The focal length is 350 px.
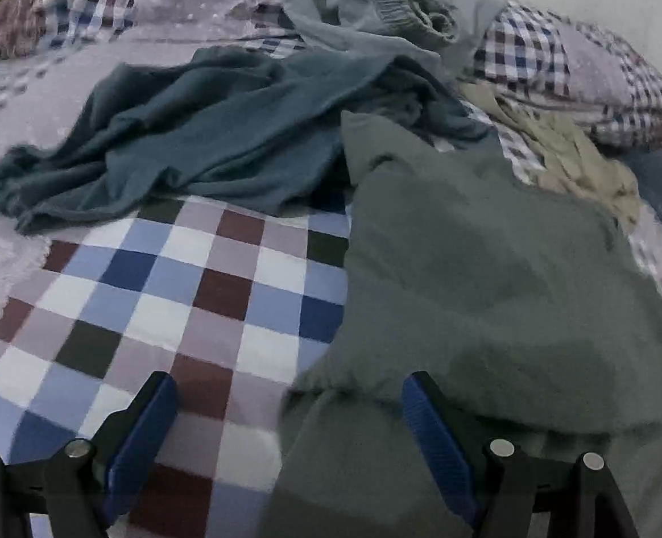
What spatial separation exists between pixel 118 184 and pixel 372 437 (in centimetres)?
19.1

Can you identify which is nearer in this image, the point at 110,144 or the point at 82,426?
the point at 82,426

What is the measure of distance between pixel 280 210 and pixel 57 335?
0.141 m

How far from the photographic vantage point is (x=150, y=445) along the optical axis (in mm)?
77

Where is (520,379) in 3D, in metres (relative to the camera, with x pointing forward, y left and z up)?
(0.135, -0.086, -0.047)

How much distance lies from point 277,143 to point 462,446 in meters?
0.189

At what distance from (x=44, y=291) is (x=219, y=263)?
90mm

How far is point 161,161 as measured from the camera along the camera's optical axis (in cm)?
18.3

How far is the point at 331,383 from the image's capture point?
0.404ft

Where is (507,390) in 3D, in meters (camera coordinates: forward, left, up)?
(0.130, -0.077, -0.051)

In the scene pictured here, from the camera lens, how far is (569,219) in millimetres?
260

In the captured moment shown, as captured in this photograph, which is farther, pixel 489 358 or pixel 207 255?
pixel 207 255

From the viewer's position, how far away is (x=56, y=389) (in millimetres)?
93

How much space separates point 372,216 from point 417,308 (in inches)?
2.12

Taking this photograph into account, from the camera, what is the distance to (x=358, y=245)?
0.173 meters

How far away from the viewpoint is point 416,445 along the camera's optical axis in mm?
113

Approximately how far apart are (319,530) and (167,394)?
0.065 meters

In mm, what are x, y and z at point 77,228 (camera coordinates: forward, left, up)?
(158, 142, 25)

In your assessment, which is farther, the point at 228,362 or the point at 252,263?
the point at 252,263

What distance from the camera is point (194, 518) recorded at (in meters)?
0.081

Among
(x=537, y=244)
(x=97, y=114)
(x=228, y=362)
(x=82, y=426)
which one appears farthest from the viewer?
(x=537, y=244)

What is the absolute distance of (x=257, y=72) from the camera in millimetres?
208

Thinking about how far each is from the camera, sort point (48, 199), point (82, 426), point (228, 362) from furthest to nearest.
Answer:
point (48, 199) → point (228, 362) → point (82, 426)
